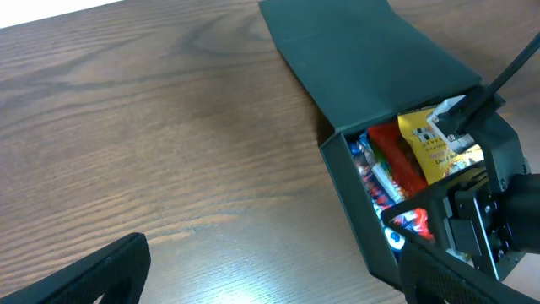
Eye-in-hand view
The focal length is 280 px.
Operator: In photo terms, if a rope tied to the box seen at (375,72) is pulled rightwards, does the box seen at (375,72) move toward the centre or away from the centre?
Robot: away from the centre
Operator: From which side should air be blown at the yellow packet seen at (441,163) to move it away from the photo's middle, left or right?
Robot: left
